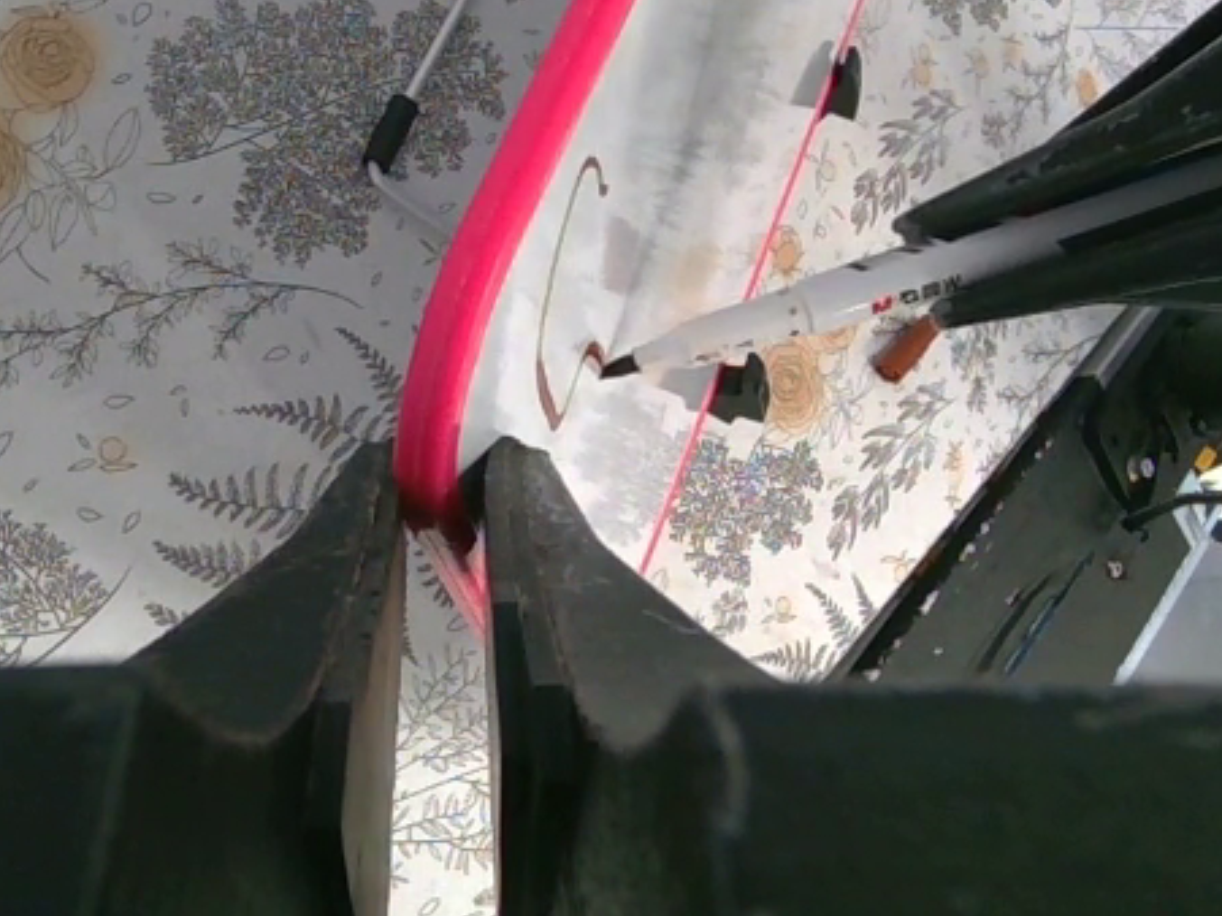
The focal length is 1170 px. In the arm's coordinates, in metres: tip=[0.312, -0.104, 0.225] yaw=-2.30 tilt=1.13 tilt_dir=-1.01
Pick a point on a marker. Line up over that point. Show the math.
Marker: at (911, 275)
Where the gripper would land: (82, 506)
Offset right in the image ≈ 0.081 m
Offset up in the image ≈ 0.034 m
Image right, in the arm's axes = (cos(yaw), sin(yaw)) = (cos(-2.30), sin(-2.30)) = (-0.666, -0.746)
Image up, in the arm's axes = (-sin(yaw), cos(yaw)) = (0.746, -0.666)
Move = offset right · image right + offset up · image up = 0.081 · (-0.666, -0.746) + 0.034 · (0.746, -0.666) = (-0.029, -0.083) m
Target = tip + move = (0.312, -0.104) + (-0.029, -0.083) = (0.283, -0.187) m
Length of the move = √((-0.029)² + (-0.083)²) = 0.088 m
Already lined up (within 0.02 m)? 0.088 ≥ 0.02, so no
